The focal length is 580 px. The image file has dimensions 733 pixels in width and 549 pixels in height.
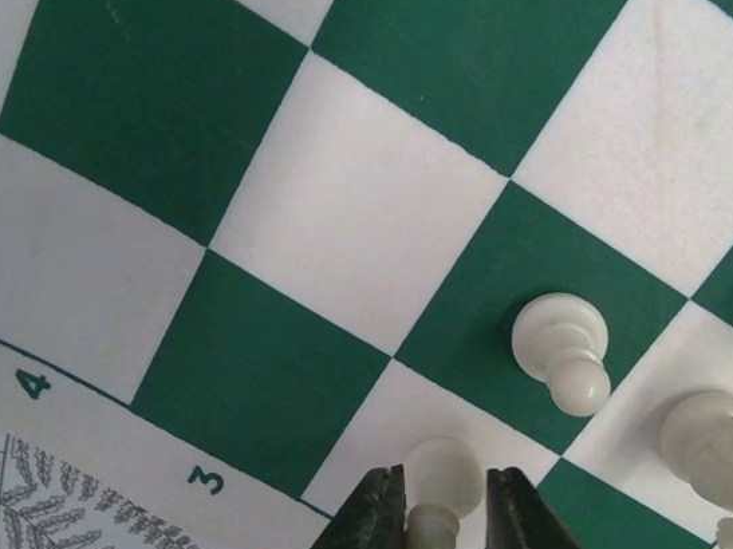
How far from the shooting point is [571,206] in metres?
0.091

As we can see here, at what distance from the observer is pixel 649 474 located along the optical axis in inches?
4.05

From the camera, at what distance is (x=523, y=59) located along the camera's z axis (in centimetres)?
8.6

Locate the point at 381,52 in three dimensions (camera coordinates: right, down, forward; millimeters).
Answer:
(2, -34, 89)

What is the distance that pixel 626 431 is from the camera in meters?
0.101

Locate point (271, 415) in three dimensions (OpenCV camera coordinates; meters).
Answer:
(-0.017, 0.026, 0.111)

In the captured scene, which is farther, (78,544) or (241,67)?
(78,544)

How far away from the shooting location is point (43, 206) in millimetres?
104

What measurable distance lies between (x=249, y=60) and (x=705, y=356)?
3.55 inches

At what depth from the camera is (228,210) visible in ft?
0.328

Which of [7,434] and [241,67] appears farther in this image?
[7,434]

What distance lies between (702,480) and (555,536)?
0.041 metres

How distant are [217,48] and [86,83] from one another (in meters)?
0.022

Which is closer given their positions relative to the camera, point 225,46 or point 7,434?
point 225,46

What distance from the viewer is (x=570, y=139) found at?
88mm

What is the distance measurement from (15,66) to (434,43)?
6.6cm

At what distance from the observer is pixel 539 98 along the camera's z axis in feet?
0.286

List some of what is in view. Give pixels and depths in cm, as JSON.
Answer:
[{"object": "tiny cream plastic pawn", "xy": [441, 508], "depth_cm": 9.2}, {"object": "flat green-and-white chessboard", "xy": [332, 210], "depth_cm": 9.7}]
